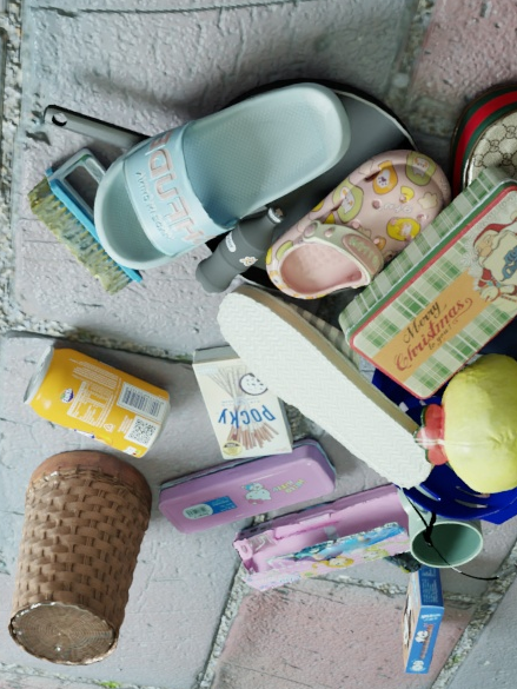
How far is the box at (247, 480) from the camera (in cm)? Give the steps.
Opposite edges: (159, 511), (330, 462)
Physical size across the view ≈ 21.2 cm
Size in pixels = √((330 - 159)² + (511 - 462)²) = 178 px
Focal length ≈ 1080 px
Depth = focal length × physical size / size in pixels = 1080 × 21.2 / 178 = 128.6 cm
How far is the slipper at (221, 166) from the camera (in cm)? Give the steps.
Opposite edges: (95, 230), (344, 106)
Physical size across the view ≈ 23.6 cm
Size in pixels = √((344 - 95)² + (230 - 106)²) = 278 px
Depth = focal length × physical size / size in pixels = 1080 × 23.6 / 278 = 91.7 cm
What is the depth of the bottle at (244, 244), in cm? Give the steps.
Opposite edges: (200, 284), (283, 213)
Physical size across the view ≈ 10.2 cm
Size in pixels = √((283 - 200)² + (284 - 213)²) = 109 px
Depth = focal length × physical size / size in pixels = 1080 × 10.2 / 109 = 101.1 cm
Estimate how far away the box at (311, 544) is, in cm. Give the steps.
Opposite edges: (240, 560), (408, 515)
Physical size across the view ≈ 21.1 cm
Size in pixels = √((408 - 240)² + (560 - 515)²) = 174 px
Depth = focal length × physical size / size in pixels = 1080 × 21.1 / 174 = 131.0 cm
